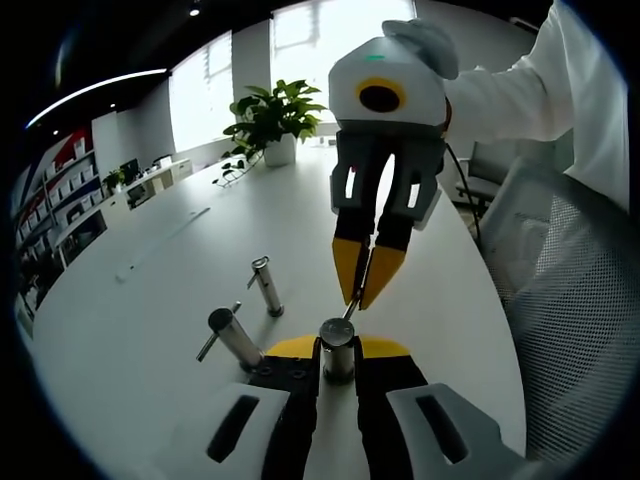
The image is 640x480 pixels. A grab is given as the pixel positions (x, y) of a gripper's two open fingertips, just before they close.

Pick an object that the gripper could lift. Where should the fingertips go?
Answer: [[266, 310], [274, 272]]

